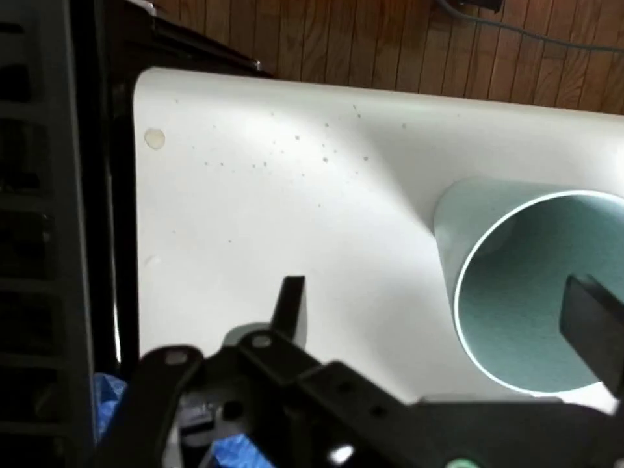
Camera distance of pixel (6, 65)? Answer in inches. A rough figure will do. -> 10
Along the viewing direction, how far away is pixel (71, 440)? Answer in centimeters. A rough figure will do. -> 33
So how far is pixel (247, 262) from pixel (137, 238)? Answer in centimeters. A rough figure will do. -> 7
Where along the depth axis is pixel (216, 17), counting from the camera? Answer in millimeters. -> 1146
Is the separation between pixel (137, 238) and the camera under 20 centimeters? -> Nope
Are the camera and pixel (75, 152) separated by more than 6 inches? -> Yep
